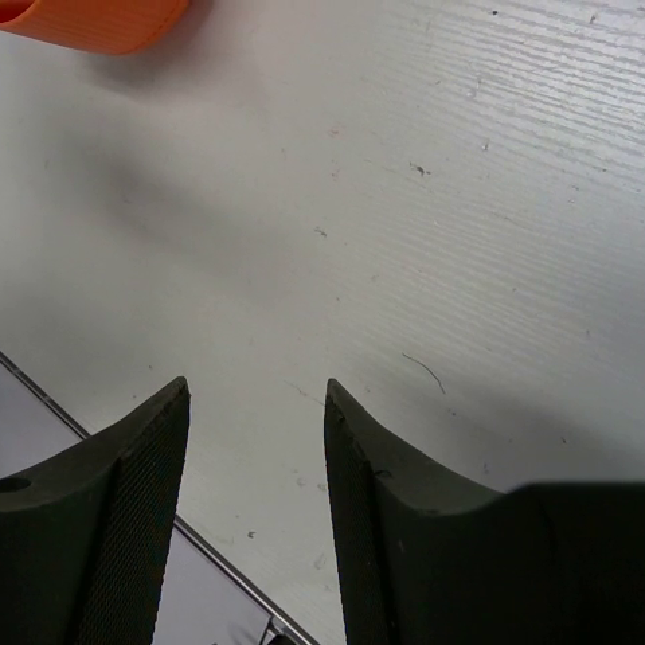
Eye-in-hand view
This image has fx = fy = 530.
The straight-line distance between the gripper tips and the round orange plastic organiser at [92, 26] is twenty-three centimetres.
